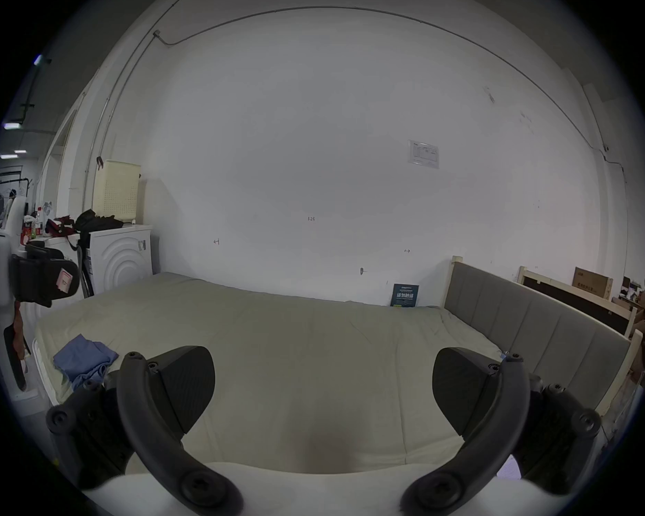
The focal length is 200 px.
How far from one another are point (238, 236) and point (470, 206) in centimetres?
158.2

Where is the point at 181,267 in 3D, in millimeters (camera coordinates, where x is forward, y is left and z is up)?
(1275, 1097, -75)

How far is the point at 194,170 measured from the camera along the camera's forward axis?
1.15 metres

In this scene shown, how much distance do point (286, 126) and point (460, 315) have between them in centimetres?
154.4

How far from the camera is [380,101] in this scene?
0.99 metres

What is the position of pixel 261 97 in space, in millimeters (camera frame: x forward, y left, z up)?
(1036, 439, 1137)

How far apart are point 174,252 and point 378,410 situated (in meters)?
1.63

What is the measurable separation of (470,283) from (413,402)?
0.75 meters

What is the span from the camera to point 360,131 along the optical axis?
1.05 meters

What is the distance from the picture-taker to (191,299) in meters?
0.86

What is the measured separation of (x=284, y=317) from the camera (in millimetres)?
860

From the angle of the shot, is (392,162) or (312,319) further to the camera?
(392,162)

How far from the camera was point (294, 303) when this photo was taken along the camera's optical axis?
103.2 cm

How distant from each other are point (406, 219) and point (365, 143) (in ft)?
1.76

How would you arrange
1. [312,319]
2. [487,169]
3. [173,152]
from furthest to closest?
[173,152] → [487,169] → [312,319]

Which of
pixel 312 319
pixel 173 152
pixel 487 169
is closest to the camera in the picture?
pixel 312 319

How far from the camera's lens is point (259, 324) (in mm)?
764

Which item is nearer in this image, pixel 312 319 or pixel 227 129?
pixel 312 319

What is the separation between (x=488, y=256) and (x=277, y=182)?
1.58 m

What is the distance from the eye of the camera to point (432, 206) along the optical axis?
109.0cm

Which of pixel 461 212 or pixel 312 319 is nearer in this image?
pixel 312 319

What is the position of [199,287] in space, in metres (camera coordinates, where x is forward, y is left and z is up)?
(1.029, 0.745, -0.181)

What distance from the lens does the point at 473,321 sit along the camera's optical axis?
2.478ft
